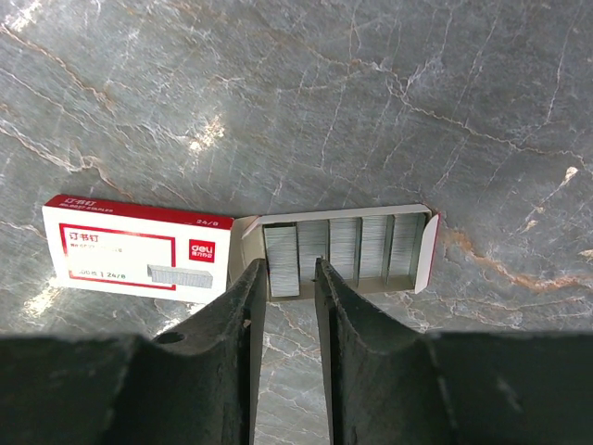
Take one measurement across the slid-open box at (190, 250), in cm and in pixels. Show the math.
True size ≈ 15.7 cm
Opposite edges: (49, 246), (431, 257)
Size in the image = sqrt((431 - 49)^2 + (257 - 246)^2) = 382 px
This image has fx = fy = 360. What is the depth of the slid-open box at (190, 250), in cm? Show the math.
Depth = focal length * true size / size in the image = 360 * 15.7 / 382 = 14.8 cm
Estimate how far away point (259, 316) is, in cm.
12.5
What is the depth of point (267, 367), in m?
0.198
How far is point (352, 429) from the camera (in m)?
0.073
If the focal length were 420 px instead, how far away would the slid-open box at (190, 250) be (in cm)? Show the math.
Depth = focal length * true size / size in the image = 420 * 15.7 / 382 = 17.3 cm
